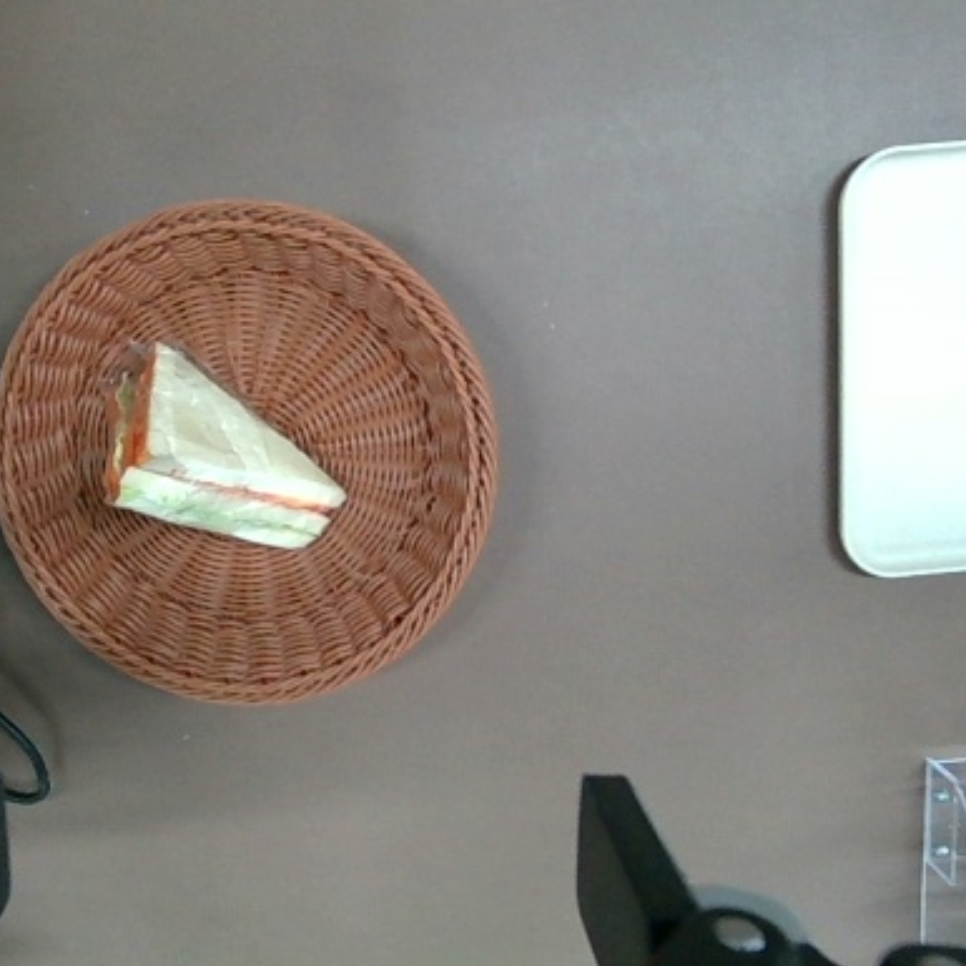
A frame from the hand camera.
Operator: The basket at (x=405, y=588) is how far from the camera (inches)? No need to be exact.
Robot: Roughly 23 inches.
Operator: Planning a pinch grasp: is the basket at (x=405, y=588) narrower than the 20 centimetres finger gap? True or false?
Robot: false
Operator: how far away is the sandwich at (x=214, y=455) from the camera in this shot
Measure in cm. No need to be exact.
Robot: 51 centimetres, roughly.
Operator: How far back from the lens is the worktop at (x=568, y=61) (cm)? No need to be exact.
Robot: Approximately 57 centimetres.
